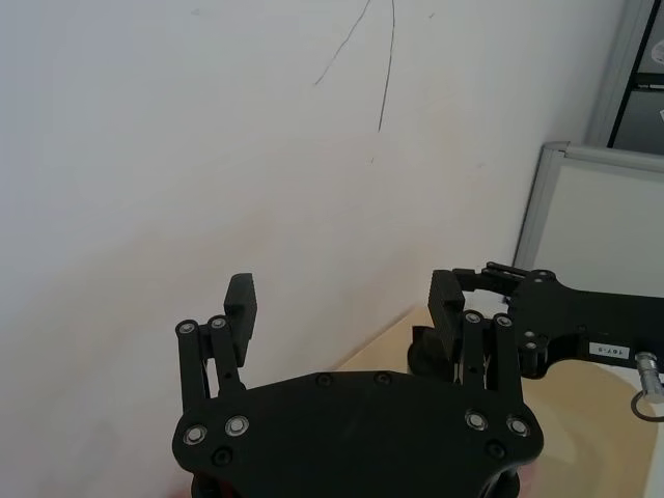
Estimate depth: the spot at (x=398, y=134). 13.2 in
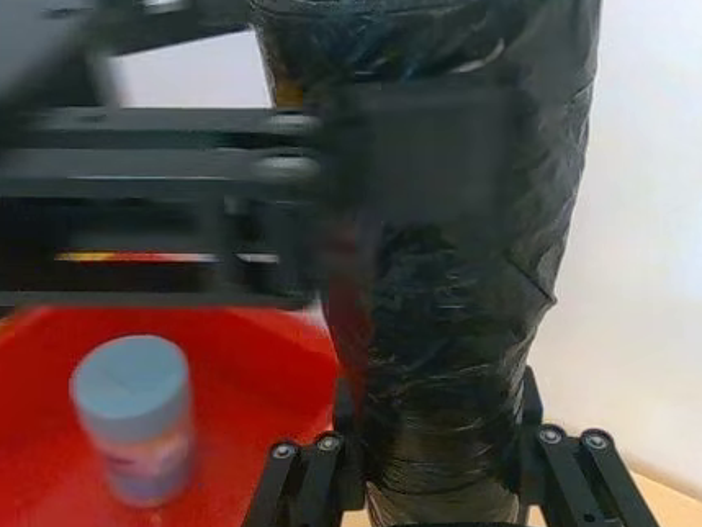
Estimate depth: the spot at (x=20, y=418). 14.4 in
